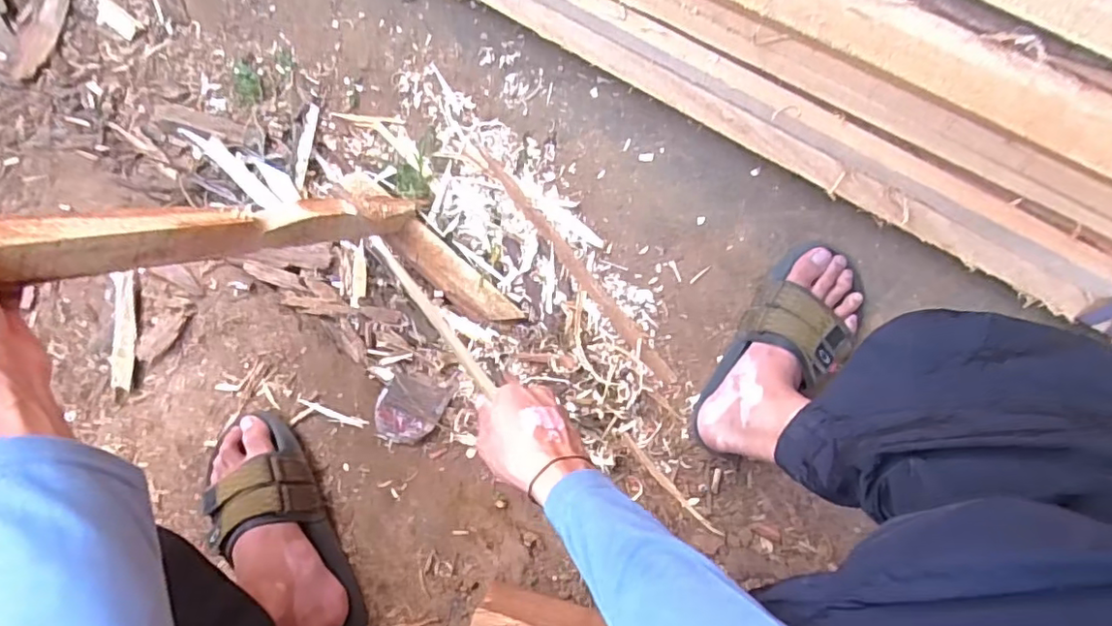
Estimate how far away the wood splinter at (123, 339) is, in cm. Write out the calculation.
Opposite edges: (124, 271), (122, 392)
Physical span ≈ 13.9 cm
Apparent span = √((124 - 122)² + (392 - 271)²) = 121 px
Focal length ≈ 580 px
Depth = focal length × physical span / apparent span = 580 × 13.9 / 121 = 66.6 cm
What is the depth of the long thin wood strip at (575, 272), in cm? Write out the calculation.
Opposite edges: (469, 143), (675, 382)
Physical span ≈ 39.2 cm
Apparent span = √((675 - 469)² + (382 - 143)²) = 316 px
Depth = focal length × physical span / apparent span = 580 × 39.2 / 316 = 71.9 cm
